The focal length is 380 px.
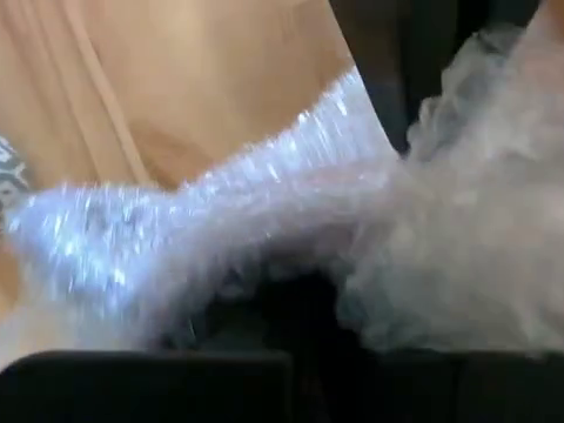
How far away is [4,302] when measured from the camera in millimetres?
170

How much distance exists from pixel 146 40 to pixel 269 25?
0.055 metres

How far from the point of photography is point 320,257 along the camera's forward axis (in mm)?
109

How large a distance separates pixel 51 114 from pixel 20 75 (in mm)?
22

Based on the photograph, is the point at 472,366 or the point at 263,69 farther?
the point at 263,69

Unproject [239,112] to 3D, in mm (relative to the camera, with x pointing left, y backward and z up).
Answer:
(19, -168, 44)

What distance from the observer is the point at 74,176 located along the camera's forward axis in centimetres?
16.9

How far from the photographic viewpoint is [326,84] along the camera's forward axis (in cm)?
16.6

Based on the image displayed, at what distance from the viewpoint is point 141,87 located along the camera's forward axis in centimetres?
16.8

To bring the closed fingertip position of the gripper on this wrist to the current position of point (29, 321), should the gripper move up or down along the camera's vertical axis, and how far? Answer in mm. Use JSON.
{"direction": "down", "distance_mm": 30}

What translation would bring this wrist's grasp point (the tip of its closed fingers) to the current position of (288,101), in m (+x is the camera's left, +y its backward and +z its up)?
(0.008, -0.059, 0.067)

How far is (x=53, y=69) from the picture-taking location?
0.168 metres

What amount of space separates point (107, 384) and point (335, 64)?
160mm

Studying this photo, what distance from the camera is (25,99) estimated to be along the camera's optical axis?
0.554 feet

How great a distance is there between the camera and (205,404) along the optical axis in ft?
0.115

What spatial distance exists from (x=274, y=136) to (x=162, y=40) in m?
0.065

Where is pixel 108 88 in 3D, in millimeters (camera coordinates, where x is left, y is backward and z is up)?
(77, -168, 54)

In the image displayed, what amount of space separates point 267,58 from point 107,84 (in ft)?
0.235

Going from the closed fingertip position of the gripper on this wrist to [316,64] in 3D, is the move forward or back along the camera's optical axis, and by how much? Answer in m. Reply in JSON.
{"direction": "forward", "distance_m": 0.058}

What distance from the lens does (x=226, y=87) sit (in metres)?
0.168

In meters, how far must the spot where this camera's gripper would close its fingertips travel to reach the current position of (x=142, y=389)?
0.078

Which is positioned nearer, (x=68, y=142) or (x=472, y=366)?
(x=472, y=366)

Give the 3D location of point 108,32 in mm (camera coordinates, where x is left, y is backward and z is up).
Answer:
(77, -168, 79)

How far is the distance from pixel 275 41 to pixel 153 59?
0.179 feet

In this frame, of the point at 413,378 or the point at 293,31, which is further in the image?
the point at 293,31
